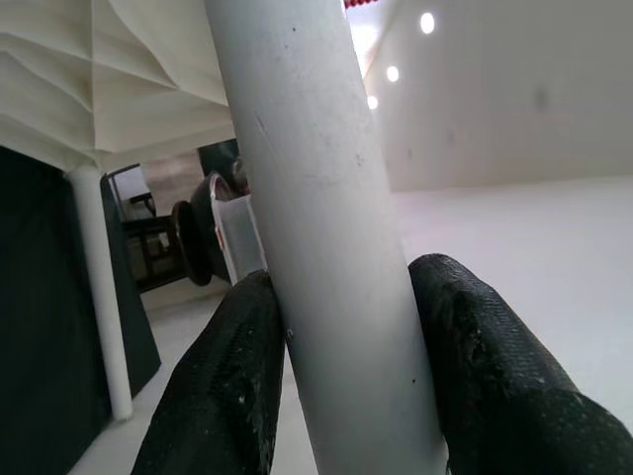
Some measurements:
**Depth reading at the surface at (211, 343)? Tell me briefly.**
Close to 0.068m.

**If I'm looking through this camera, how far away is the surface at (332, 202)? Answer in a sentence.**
Its depth is about 0.075m.

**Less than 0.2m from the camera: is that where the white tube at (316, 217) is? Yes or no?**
yes

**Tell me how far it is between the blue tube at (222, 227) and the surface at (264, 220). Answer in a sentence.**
This photo doesn't show any blue tube.

